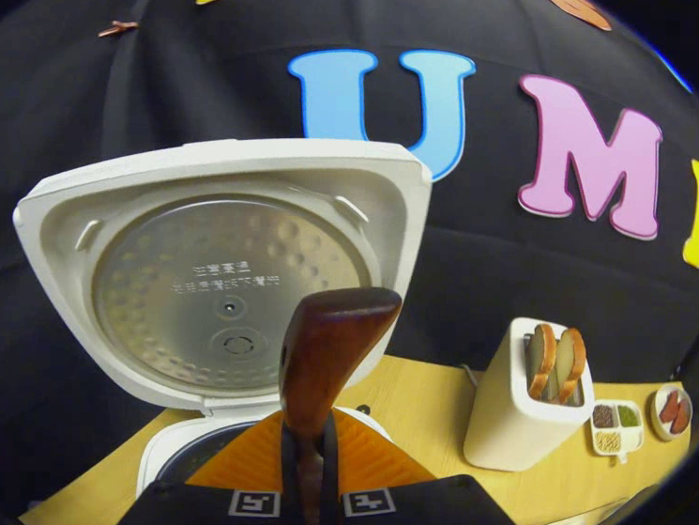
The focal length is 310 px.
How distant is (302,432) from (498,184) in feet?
1.704

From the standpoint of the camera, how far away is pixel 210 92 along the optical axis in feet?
1.321

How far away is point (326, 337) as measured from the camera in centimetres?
8.1

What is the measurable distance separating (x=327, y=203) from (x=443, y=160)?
412 mm

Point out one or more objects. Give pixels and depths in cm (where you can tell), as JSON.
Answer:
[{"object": "white chopstick holder", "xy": [516, 409], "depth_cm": 25.5}, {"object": "wooden spoon", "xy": [328, 344], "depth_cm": 8.3}, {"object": "small round dish", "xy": [671, 411]}]

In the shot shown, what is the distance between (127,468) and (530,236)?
30.46 inches

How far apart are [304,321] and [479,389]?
1.560 ft

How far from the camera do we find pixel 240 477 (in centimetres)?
6.8

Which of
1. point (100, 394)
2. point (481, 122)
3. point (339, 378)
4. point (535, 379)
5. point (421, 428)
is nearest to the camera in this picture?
point (339, 378)

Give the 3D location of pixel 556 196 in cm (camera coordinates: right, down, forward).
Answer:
(38.4, -13.7, 44.2)

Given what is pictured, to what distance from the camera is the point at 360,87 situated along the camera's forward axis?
17.20 inches

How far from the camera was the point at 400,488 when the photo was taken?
61 mm

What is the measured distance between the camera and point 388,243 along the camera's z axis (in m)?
0.173

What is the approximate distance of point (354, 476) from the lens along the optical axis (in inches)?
2.91

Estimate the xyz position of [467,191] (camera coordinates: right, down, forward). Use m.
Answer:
(0.211, -0.142, 0.491)

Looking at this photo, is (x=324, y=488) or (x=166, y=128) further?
(x=166, y=128)

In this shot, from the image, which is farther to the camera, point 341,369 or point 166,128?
point 166,128

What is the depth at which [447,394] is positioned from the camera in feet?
1.490
